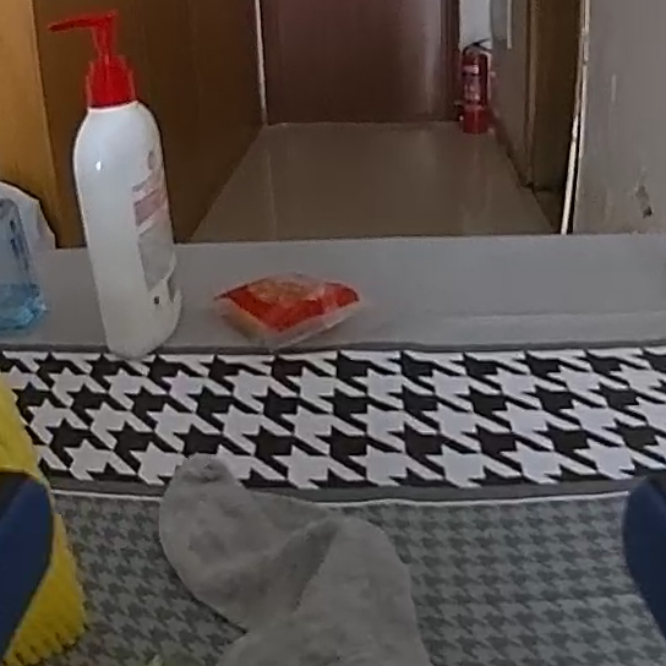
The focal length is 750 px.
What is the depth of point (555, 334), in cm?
43.9
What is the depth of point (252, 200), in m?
2.892
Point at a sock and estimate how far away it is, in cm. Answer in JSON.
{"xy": [305, 595], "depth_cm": 23.4}
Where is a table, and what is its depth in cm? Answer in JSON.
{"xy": [458, 280], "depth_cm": 50.9}
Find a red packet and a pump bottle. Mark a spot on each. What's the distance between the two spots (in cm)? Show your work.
Red packet: pixel (285, 306), depth ≈ 43.7 cm
Pump bottle: pixel (123, 220), depth ≈ 40.2 cm
Difference across the image ≈ 10.0 cm
Depth difference = 43.7 − 40.2 = 3.5 cm
Straight-line distance = √(difference across the image² + depth difference²) = √(10.0² + 3.5²) = 10.6 cm
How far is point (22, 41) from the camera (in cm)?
136.6
